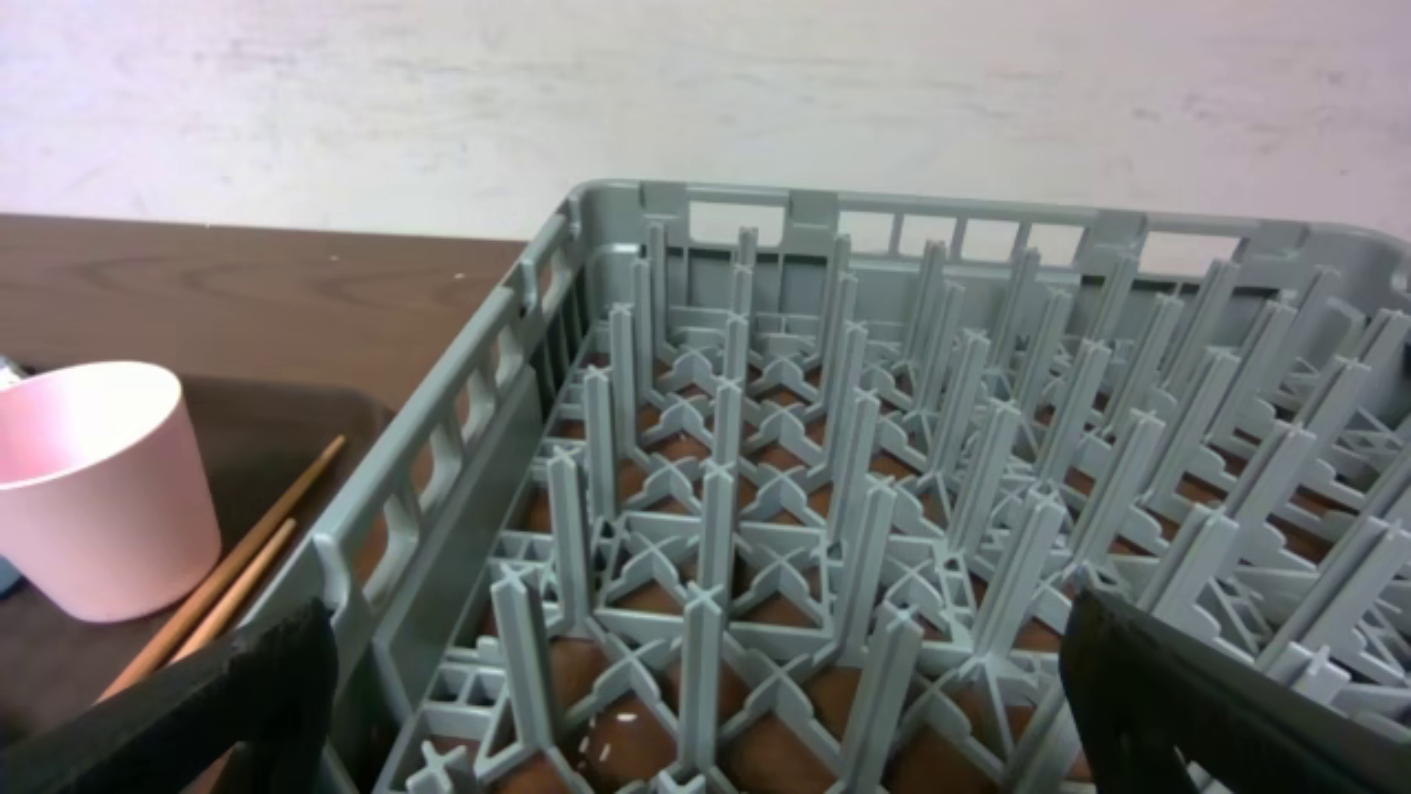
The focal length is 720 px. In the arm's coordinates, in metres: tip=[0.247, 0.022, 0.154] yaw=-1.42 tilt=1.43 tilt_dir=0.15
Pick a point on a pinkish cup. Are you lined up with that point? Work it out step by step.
Pinkish cup: pixel (111, 537)
Where the gripper would land, going straight down: below the picture
Error right in the picture ≈ -0.213 m
Error up in the picture ≈ 0.126 m
Picture right, in the arm's axes = (cos(yaw), sin(yaw)) = (cos(-1.42), sin(-1.42)) = (0.150, -0.989)
Picture up, in the arm's axes = (-sin(yaw), cos(yaw)) = (0.989, 0.150)
Move = error right × picture right + error up × picture up = -0.213 × (0.150, -0.989) + 0.126 × (0.989, 0.150) = (0.093, 0.230) m
New position = tip + move = (0.247, 0.022) + (0.093, 0.230) = (0.340, 0.252) m
Length of the move = √(0.093² + 0.230²) = 0.248 m
Lined up (within 0.02 m)? 0.248 ≥ 0.02, so no
